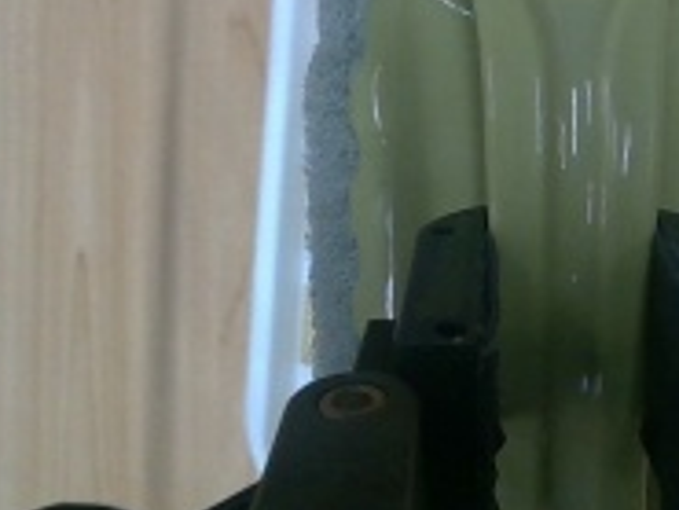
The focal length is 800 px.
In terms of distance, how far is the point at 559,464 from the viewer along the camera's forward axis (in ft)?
0.305

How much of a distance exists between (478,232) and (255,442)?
0.140 metres

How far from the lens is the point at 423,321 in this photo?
0.078 m

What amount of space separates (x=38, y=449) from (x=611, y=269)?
0.252 m

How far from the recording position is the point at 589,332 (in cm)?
9.0

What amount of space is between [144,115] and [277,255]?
7.8 centimetres

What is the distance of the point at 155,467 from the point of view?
0.883 ft

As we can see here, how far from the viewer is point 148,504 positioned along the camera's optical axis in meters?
0.271

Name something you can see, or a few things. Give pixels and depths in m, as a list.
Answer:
- white tray (273, 291): 0.217 m
- pale green scrubber (567, 34): 0.087 m

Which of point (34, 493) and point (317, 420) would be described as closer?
point (317, 420)

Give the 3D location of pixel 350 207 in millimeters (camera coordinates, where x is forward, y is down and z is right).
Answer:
(113, -7, 2)

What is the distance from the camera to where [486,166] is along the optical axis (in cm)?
9.6

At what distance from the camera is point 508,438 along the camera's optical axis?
3.69 inches

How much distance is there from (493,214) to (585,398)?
24 millimetres

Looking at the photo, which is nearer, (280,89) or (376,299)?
(376,299)

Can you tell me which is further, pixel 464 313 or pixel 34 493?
pixel 34 493

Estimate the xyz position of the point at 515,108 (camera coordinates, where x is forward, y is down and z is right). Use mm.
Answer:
(89, -17, 20)

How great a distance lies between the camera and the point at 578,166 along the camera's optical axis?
0.088 metres
